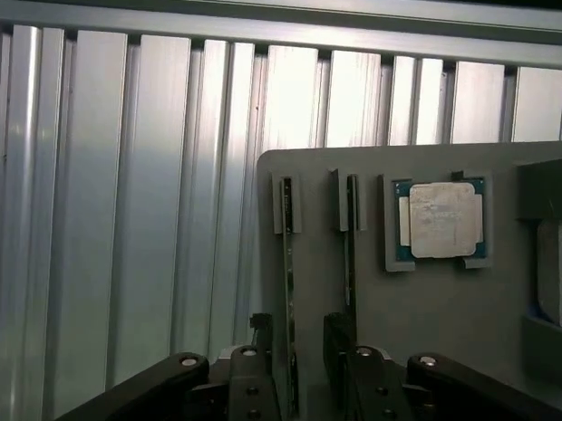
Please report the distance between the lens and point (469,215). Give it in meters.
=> It's 0.21 m away.
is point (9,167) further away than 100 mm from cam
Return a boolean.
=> True
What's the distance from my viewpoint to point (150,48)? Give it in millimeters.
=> Around 222 mm.
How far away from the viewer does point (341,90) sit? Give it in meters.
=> Looks like 0.23 m.
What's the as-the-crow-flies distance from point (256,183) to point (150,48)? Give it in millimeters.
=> roughly 108 mm
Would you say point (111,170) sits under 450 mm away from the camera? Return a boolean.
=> True
